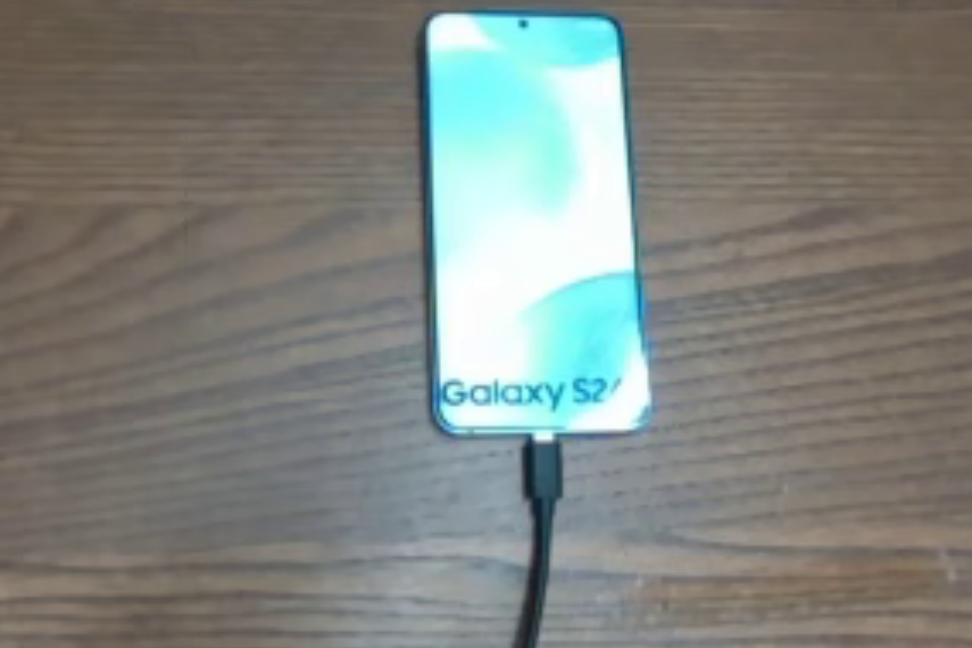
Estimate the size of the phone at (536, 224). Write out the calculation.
Real size ≈ 15.6 cm
Opposite edges: (530, 16), (542, 431)
Apparent size = √((542 − 530)² + (431 − 16)²) = 415 px
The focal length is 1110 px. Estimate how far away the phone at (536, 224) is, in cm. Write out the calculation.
Distance from the camera = focal length × real size ÷ apparent size = 1110 × 15.6 ÷ 415 = 41.7 cm
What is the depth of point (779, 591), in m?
0.388
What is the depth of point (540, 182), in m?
0.399
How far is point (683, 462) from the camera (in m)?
0.393
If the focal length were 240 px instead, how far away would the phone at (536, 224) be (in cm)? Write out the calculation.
Distance from the camera = focal length × real size ÷ apparent size = 240 × 15.6 ÷ 415 = 9.0 cm
